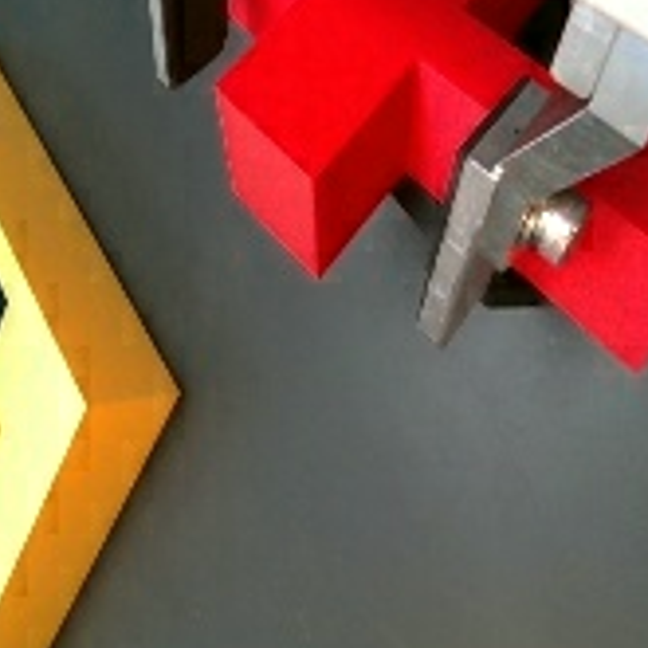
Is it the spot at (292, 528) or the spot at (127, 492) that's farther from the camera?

The spot at (127, 492) is farther.

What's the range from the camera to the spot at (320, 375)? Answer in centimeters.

Its depth is about 23.3 centimetres.

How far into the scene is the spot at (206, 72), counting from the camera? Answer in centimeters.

Close to 26.0 centimetres.

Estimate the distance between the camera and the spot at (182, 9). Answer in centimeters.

Approximately 16.1 centimetres.

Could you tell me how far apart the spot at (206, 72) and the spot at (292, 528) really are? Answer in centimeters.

They're about 14.7 centimetres apart.

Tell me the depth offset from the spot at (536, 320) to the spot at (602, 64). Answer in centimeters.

Depth difference is -9.6 centimetres.

